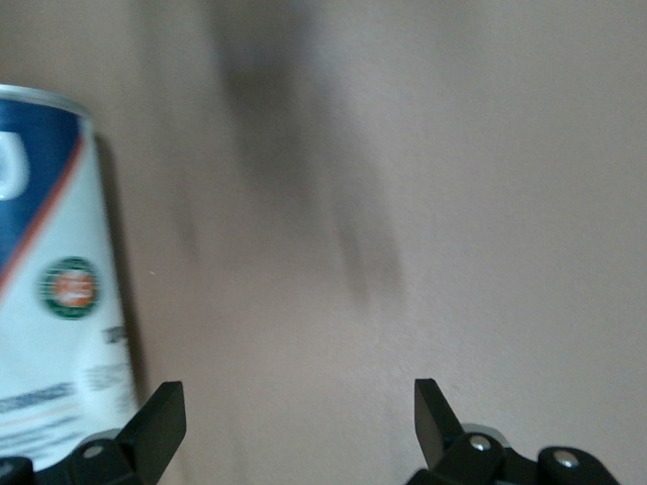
In the wrist camera image, what side-to-side and up-down translation aligns the tool tip with the can near (51, 283)?
1. right: 120 mm, down: 38 mm 2. left: 120 mm, down: 38 mm 3. right: 120 mm, up: 38 mm 4. left: 120 mm, up: 38 mm
4. left: 120 mm, up: 38 mm
